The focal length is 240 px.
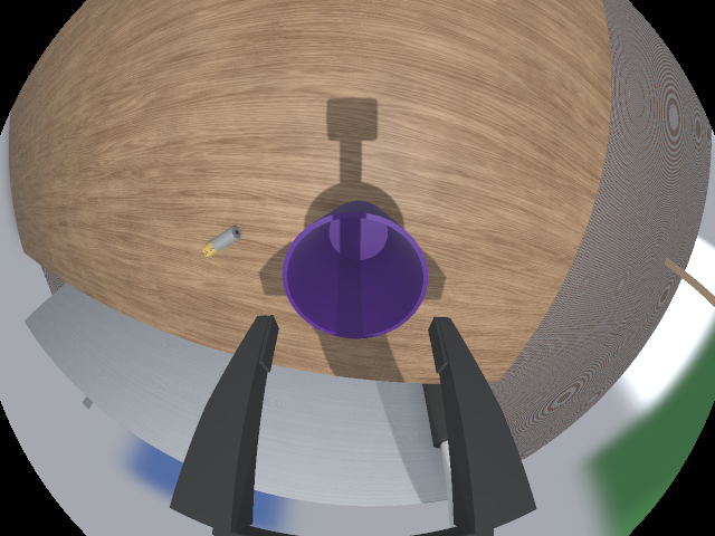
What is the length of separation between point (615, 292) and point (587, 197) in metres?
1.878

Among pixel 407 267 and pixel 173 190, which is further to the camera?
pixel 173 190

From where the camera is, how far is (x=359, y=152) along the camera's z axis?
0.617ft

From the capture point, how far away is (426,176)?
19.6cm

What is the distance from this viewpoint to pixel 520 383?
1429mm

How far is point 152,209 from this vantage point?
21.0 centimetres

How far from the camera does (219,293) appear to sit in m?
0.262

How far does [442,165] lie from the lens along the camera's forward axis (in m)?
0.190

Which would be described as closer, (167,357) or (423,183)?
(423,183)

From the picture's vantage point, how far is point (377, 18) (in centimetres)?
12.5

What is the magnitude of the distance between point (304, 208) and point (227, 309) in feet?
0.573

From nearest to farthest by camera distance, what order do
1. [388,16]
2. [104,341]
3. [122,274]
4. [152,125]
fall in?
[388,16], [152,125], [122,274], [104,341]

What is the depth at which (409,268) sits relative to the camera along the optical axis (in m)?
0.161

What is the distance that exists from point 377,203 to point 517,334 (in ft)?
0.914

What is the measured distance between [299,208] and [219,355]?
2.072 ft

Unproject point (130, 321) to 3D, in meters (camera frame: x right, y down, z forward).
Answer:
(-0.861, 0.201, 0.587)

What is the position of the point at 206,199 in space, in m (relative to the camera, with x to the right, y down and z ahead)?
(-0.159, -0.072, 0.207)
